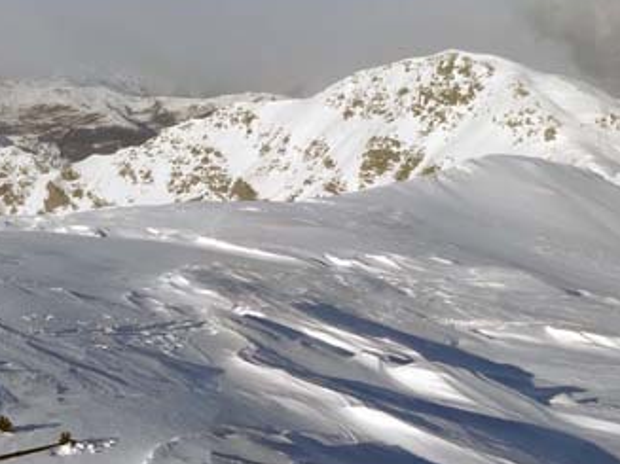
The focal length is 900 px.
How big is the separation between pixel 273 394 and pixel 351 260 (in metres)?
9.21

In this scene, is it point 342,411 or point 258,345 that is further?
point 258,345

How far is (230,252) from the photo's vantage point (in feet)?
56.4

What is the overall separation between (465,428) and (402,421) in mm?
733

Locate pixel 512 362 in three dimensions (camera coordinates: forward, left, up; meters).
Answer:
(12.30, -2.83, -1.82)

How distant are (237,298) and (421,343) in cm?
266

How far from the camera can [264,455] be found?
650 centimetres

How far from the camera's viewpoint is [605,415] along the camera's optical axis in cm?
968

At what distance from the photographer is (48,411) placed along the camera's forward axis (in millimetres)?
7299

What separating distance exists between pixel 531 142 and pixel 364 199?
53.4 m

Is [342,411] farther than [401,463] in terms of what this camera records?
Yes

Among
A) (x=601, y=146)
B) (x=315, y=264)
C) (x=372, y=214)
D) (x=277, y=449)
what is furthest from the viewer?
(x=601, y=146)

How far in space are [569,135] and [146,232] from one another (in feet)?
203

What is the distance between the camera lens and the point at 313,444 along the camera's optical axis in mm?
7078

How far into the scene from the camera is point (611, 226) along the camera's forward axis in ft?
92.9

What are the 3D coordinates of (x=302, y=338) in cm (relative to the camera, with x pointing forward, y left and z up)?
(1132, 6, -132)

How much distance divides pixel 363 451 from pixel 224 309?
5273 mm

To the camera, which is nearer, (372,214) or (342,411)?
(342,411)

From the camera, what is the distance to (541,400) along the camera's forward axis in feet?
34.0

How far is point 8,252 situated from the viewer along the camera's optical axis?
48.1ft

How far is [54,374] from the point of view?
334 inches

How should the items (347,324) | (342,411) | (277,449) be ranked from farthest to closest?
(347,324)
(342,411)
(277,449)

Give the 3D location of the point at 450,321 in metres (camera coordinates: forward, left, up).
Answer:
(14.36, -2.28, -1.44)
